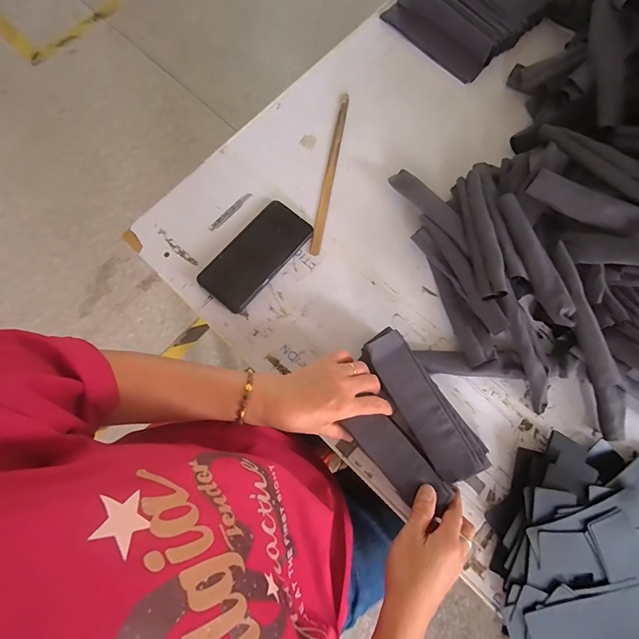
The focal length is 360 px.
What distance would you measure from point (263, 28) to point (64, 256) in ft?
3.75

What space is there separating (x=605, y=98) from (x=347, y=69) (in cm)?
35.9

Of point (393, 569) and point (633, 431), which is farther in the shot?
point (633, 431)

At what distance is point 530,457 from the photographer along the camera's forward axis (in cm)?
44.6

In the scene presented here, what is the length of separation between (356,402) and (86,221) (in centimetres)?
144.4

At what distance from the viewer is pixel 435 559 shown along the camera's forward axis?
361 mm

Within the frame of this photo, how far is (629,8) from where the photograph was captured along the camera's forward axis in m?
0.45

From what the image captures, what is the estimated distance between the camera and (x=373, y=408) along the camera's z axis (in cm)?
41.2

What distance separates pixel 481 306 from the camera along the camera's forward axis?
453 millimetres

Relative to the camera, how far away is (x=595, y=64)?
18.38 inches

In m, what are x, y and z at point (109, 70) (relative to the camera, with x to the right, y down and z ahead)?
(-0.868, -1.027, 1.503)

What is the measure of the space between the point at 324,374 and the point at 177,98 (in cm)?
145.8

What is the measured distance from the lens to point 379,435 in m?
0.44

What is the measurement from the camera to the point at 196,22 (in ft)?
4.92

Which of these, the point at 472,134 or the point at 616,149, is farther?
the point at 472,134

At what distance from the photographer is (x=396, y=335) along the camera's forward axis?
44.1cm

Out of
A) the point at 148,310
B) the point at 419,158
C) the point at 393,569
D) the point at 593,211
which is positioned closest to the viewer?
the point at 393,569

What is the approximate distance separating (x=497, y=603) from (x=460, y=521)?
0.12 metres

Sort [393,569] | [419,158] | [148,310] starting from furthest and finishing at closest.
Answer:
[148,310]
[419,158]
[393,569]

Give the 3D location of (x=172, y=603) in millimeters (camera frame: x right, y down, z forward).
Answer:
(-81, 156, 200)

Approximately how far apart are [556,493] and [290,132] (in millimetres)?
597

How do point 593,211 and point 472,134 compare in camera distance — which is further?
point 472,134

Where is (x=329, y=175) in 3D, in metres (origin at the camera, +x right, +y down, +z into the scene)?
(0.015, -0.217, 0.548)
